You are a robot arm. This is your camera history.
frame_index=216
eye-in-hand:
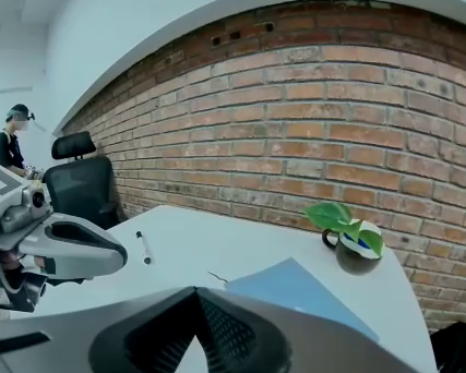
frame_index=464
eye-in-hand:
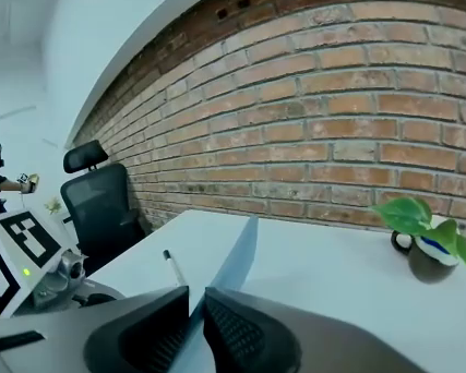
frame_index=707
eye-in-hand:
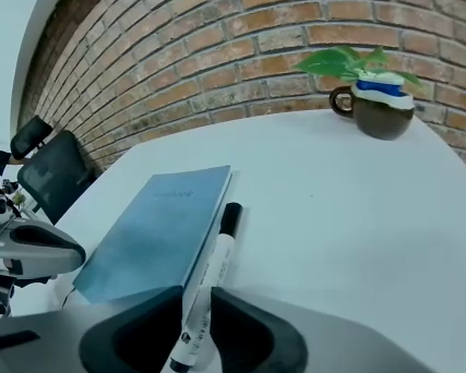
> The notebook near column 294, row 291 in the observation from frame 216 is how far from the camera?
9.9 inches
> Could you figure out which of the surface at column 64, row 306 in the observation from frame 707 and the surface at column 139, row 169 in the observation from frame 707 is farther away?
The surface at column 139, row 169 in the observation from frame 707
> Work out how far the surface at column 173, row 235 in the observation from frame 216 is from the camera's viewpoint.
16.7 inches
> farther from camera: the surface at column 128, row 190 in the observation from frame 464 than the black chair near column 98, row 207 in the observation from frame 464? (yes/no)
Yes
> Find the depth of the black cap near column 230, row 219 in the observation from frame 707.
6.0 inches
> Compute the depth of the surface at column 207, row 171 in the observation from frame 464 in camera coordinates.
25.9 inches
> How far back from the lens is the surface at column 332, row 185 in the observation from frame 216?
19.6 inches
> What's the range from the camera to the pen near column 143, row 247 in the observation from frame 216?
13.8 inches
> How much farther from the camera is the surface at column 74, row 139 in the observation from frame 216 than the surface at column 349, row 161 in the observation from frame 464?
17.5 inches
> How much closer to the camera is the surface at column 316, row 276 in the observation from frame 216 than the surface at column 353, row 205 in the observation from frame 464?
5.9 inches
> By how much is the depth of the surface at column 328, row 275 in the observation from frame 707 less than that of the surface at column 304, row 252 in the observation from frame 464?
8.2 inches
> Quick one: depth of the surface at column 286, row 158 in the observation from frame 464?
19.5 inches
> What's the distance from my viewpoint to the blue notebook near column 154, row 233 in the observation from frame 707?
6.5 inches
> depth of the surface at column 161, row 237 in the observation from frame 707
6.2 inches
